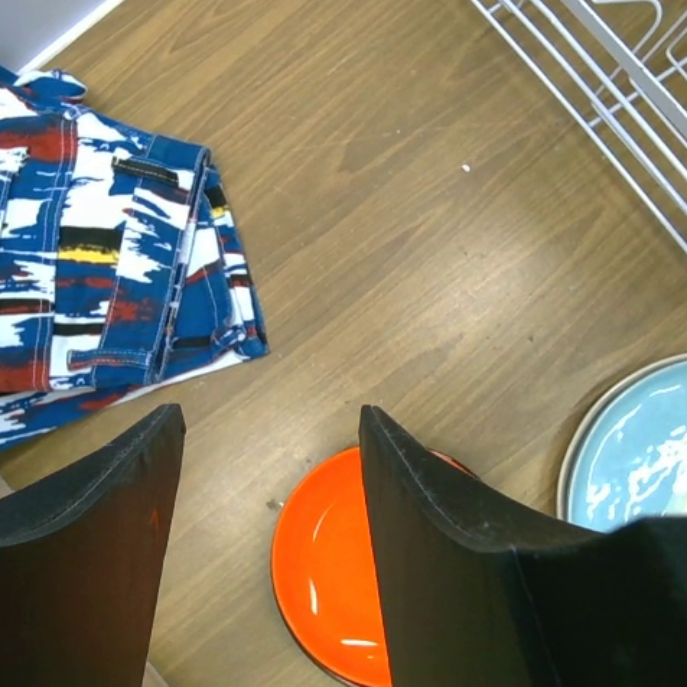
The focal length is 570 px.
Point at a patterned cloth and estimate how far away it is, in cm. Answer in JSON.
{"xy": [31, 254], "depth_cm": 38.5}
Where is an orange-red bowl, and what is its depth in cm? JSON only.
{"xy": [334, 572], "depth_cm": 36.9}
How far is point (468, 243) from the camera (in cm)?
40.5
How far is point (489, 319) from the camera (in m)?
0.395
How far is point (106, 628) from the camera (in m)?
0.089
